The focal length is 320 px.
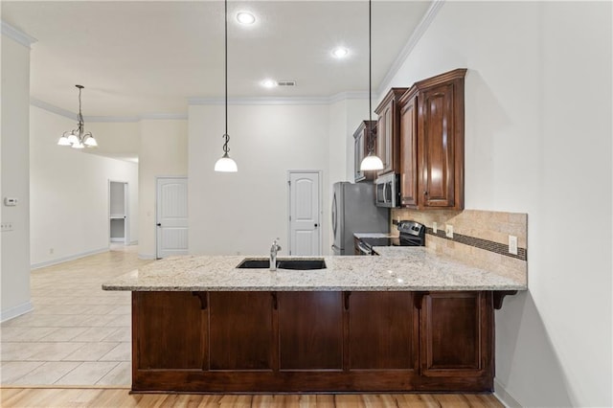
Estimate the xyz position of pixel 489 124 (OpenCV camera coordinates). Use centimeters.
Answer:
(128, -56, 225)

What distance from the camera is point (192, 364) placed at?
2.21 m

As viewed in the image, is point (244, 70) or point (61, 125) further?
point (61, 125)

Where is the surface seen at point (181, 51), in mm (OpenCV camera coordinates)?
(-1585, -1937, 4078)

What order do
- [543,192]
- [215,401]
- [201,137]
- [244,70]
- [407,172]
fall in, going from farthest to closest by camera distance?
[201,137]
[244,70]
[407,172]
[215,401]
[543,192]

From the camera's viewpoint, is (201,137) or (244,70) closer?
(244,70)

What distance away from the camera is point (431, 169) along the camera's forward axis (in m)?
2.69

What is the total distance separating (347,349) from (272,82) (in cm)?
422

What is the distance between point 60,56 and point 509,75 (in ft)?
17.0

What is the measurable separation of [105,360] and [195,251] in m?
3.21

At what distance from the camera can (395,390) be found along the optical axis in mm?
2207

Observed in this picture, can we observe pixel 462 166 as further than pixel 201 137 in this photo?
No

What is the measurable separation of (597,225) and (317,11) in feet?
9.71

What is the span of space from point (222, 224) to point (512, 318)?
4.78 m

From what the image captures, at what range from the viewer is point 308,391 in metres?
2.21

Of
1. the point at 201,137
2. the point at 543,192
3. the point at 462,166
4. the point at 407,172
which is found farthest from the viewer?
the point at 201,137

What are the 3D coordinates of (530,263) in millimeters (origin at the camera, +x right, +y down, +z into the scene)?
(1297, 347, 1865)

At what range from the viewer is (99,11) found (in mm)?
3236

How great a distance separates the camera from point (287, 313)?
2227 millimetres

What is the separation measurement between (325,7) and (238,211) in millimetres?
3708

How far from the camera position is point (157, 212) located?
711 centimetres

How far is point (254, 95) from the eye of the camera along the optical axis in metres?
5.68

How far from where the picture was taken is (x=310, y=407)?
207 centimetres
